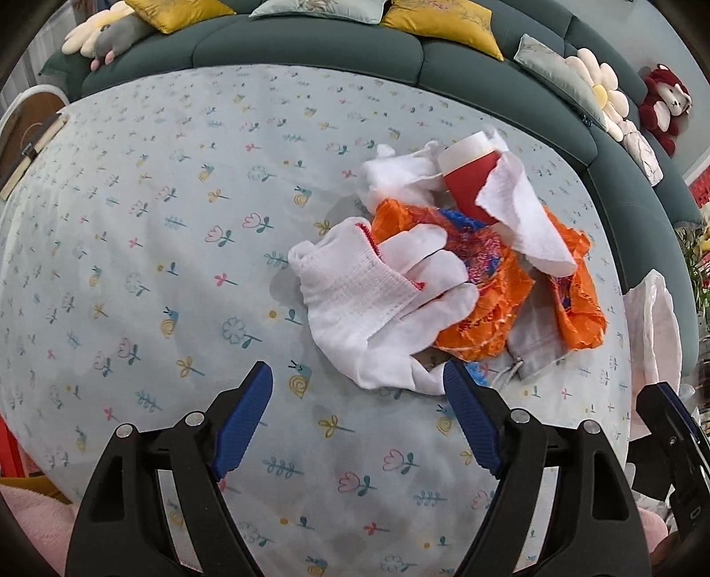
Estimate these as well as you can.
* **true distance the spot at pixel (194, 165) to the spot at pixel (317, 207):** 13 centimeters.
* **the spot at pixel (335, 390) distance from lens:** 15 centimeters.
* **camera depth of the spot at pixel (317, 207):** 20 centimeters.
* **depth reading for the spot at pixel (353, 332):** 15 centimeters.
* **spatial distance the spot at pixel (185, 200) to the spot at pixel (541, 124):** 93 centimeters.
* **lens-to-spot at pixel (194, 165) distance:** 20 centimeters.
